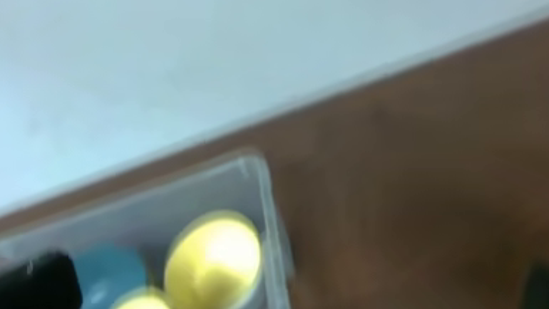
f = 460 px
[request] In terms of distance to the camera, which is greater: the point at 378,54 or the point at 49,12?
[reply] the point at 378,54
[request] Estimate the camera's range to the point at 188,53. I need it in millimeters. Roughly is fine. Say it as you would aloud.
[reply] six hundred sixty-five millimetres
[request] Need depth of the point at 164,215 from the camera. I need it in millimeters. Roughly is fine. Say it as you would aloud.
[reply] five hundred seventy-five millimetres
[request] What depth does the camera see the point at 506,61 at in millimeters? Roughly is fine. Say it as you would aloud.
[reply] six hundred sixty-eight millimetres
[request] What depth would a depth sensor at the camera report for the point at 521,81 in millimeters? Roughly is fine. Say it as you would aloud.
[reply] six hundred thirty-six millimetres
